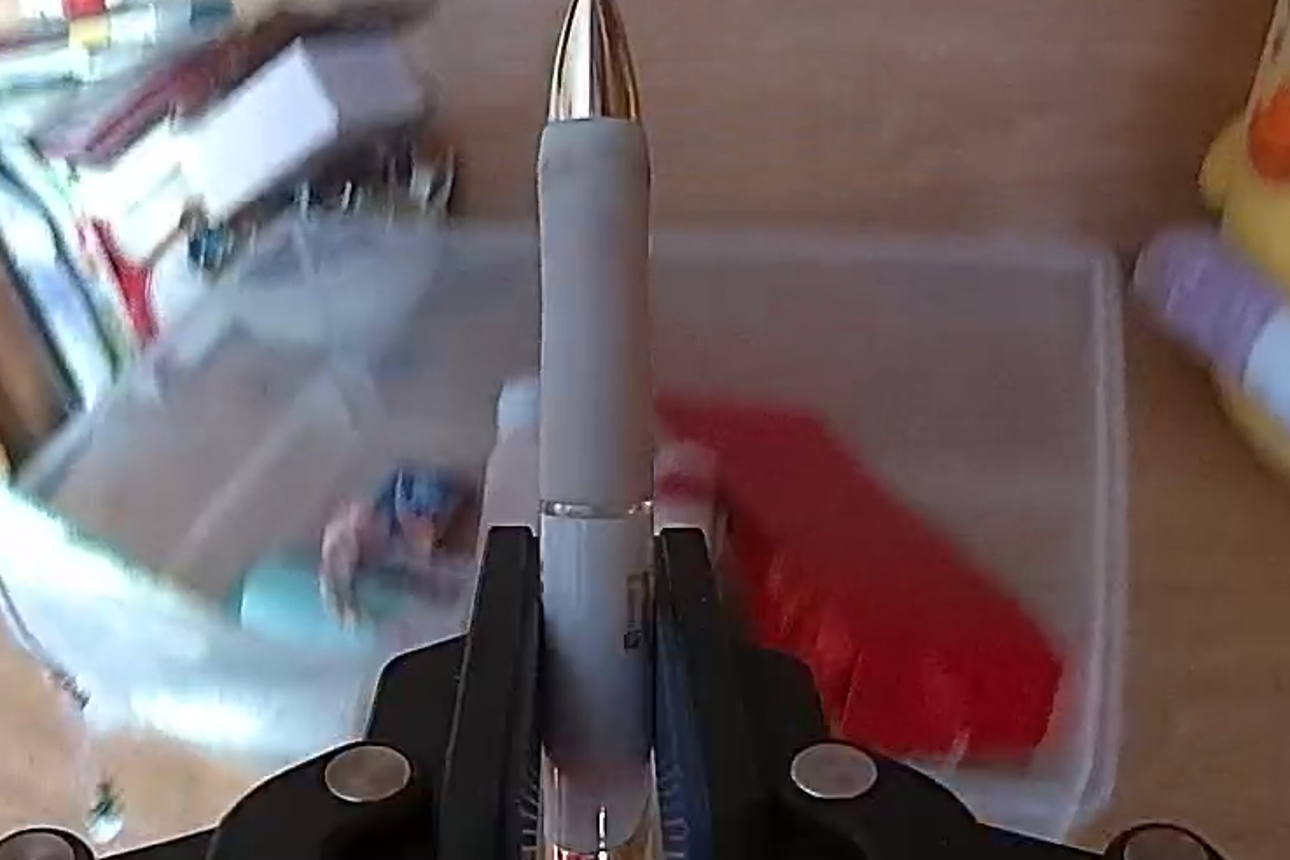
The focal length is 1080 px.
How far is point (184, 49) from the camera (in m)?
0.390
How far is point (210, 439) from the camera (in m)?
0.319
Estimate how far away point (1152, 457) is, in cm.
29.0
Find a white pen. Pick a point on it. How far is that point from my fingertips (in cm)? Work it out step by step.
Where the fingertips would meet: pixel (590, 596), depth ≈ 12.9 cm
White pen: pixel (595, 152), depth ≈ 10.7 cm
Forward = object depth - fingertip depth = 10.7 - 12.9 = -2.2 cm
Right of the fingertips ≈ 0.0 cm
Down from the fingertips ≈ -5.1 cm
Distance = sqrt(forward^2 + right^2 + down^2) = sqrt((-2.2)^2 + 0.0^2 + (-5.1)^2) = 5.6 cm
